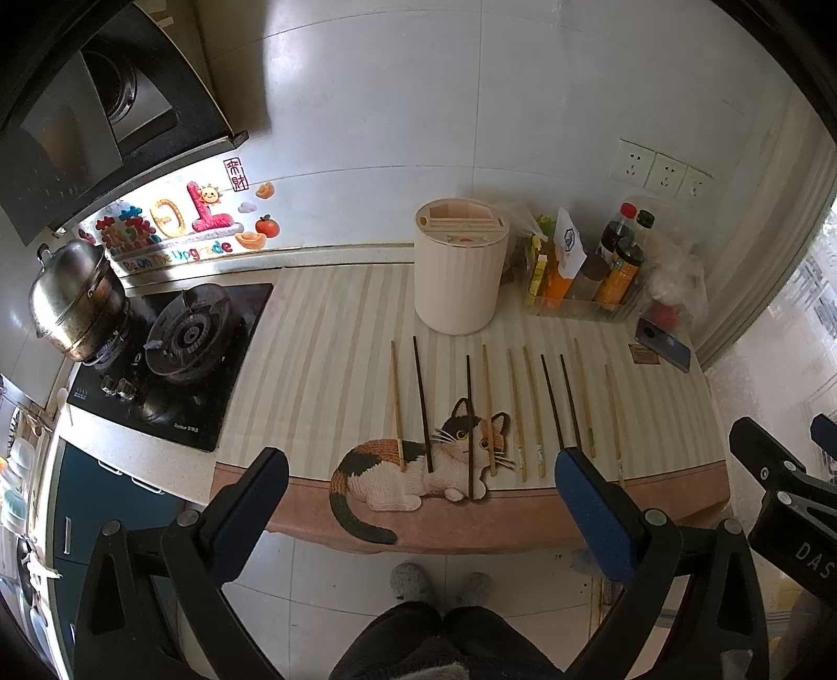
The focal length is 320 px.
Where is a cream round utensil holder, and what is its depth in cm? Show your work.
Location: (459, 272)
Opposite edges: (414, 266), (503, 268)
Span in the image = √((503 − 414)² + (268 − 266)²) = 89 px
Physical span ≈ 13.6 cm
Depth = focal length × physical span / span in the image = 320 × 13.6 / 89 = 48.9 cm
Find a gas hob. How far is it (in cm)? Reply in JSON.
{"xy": [172, 345], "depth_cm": 54.3}
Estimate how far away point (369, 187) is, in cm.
53.7
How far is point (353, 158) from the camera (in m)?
0.487
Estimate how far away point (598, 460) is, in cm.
44.1
